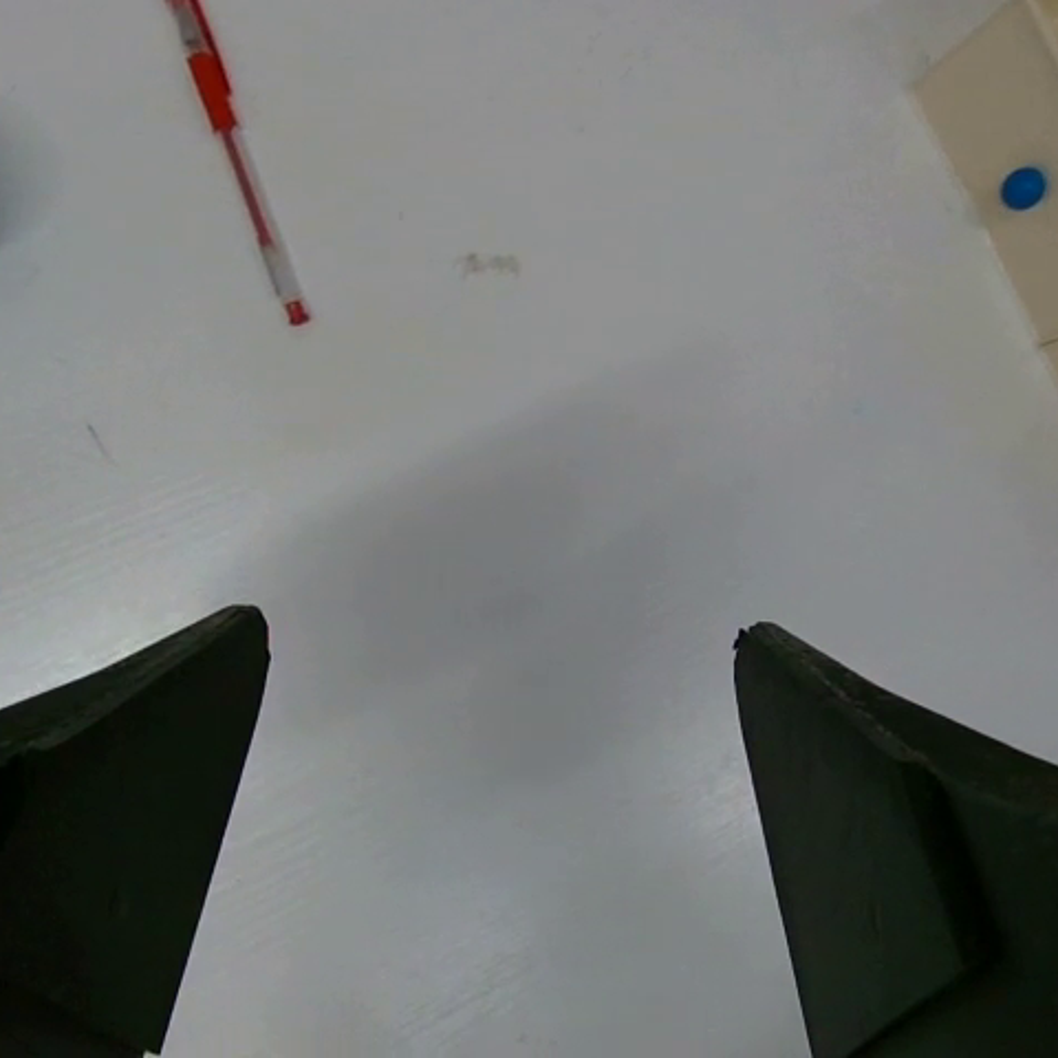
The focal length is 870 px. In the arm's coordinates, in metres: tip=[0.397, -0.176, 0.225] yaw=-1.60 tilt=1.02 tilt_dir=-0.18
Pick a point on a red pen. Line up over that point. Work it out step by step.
Red pen: at (206, 60)
Where the gripper would land: (391, 635)
Gap right in the image ~ -0.083 m
Gap up in the image ~ 0.231 m
Image right, in the arm's axes = (cos(yaw), sin(yaw)) = (cos(-1.60), sin(-1.60)) = (-0.029, -1.000)
Image up, in the arm's axes = (-sin(yaw), cos(yaw)) = (1.000, -0.029)
Move = gap right * image right + gap up * image up = -0.083 * (-0.029, -1.000) + 0.231 * (1.000, -0.029) = (0.233, 0.076) m
Target = tip + move = (0.397, -0.176) + (0.233, 0.076) = (0.630, -0.100) m
Length of the move = sqrt(0.233**2 + 0.076**2) = 0.245 m
Lined up to begin with (within 0.02 m)? 0.245 >= 0.02, so no
